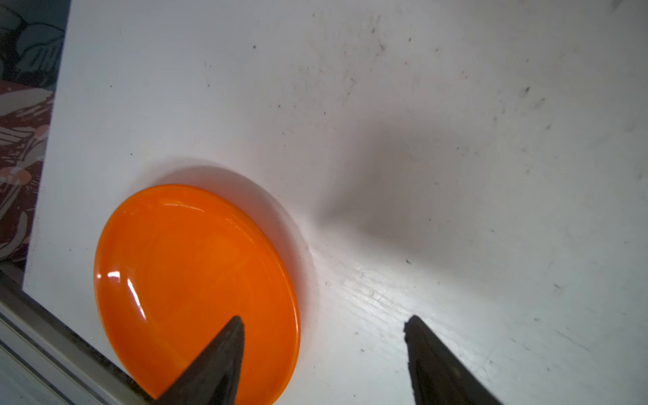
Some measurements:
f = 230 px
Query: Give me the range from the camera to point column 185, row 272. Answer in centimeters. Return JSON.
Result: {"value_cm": 15.6}
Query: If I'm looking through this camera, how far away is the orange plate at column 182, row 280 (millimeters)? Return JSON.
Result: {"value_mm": 158}
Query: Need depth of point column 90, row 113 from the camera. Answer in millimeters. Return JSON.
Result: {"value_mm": 161}
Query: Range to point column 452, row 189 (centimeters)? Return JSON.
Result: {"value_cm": 11.7}
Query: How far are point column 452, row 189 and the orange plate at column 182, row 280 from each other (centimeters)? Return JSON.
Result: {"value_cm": 17.9}
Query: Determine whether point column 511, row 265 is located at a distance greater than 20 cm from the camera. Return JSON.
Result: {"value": false}
